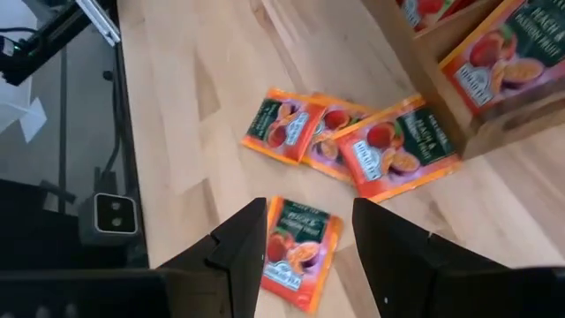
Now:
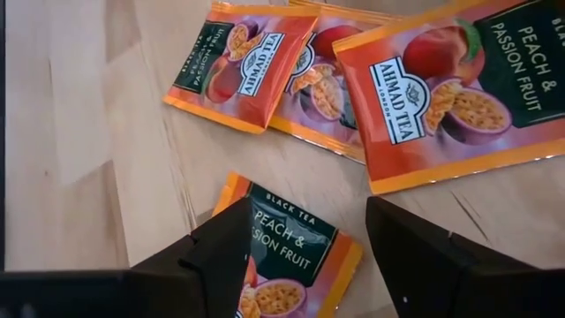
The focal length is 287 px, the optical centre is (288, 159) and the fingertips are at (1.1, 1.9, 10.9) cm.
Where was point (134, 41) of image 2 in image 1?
[216, 109]
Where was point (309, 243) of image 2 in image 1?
[317, 223]
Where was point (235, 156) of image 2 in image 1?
[282, 177]
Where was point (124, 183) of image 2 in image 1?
[216, 191]
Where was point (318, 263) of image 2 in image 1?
[322, 231]
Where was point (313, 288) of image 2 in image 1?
[322, 243]
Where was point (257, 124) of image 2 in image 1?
[294, 160]
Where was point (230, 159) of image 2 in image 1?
[280, 179]
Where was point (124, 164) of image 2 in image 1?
[216, 180]
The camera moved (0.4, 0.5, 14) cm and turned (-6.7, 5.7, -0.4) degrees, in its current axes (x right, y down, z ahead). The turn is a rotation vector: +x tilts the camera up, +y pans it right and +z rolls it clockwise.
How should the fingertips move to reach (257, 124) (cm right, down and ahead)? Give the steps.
Match in image 1: (294, 160)
Lens distortion: too large to triangulate
Depth ≈ 10.9 cm
Right of the camera = (x - centre x) × depth / focal length = (257 - 288) × 10.9 / 287 = -1.2 cm
Down from the camera = (y - centre y) × depth / focal length = (124 - 159) × 10.9 / 287 = -1.3 cm
From the fingertips = (right, down, depth) - fingertips = (-1.2, -1.3, 10.9) - (1.1, 1.9, 10.9) = (-2.3, -3.2, 0.0) cm
Would the fingertips close on that exact spot? no
